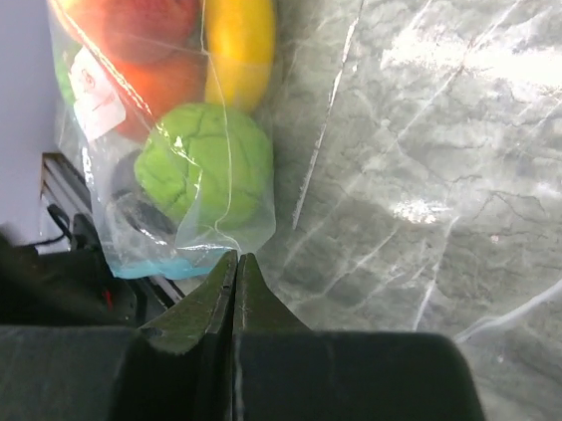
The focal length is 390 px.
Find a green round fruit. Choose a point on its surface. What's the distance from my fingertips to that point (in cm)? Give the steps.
Where the fingertips would meet: at (238, 262), depth: about 14.9 cm
Green round fruit: at (205, 166), depth: about 18.7 cm
Ahead = object depth - fingertip depth = 18.7 - 14.9 = 3.8 cm
Right of the fingertips: about -1.7 cm
Down from the fingertips: about -4.1 cm
Straight-line distance = sqrt(ahead^2 + right^2 + down^2) = sqrt(3.8^2 + (-1.7)^2 + (-4.1)^2) = 5.8 cm
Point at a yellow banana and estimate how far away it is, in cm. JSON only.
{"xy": [240, 32], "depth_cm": 19.3}
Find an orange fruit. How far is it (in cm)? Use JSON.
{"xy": [168, 85], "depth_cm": 19.2}
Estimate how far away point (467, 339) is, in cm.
15.0
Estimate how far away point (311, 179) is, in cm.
20.7
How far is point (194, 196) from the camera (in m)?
0.19
